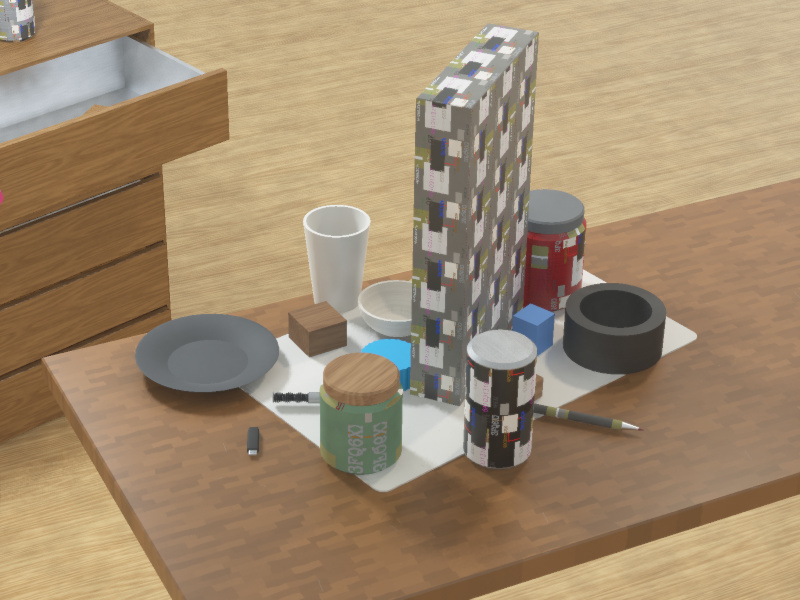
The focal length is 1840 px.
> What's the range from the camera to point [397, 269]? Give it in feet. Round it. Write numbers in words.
eleven feet
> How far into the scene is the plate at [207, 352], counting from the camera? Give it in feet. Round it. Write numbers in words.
six feet
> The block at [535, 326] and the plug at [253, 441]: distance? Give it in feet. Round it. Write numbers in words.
one foot
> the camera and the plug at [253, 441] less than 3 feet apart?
no
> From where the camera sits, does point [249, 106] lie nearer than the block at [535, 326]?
no
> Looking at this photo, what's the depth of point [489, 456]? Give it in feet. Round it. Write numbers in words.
six feet
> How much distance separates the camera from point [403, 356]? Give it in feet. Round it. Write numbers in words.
six feet
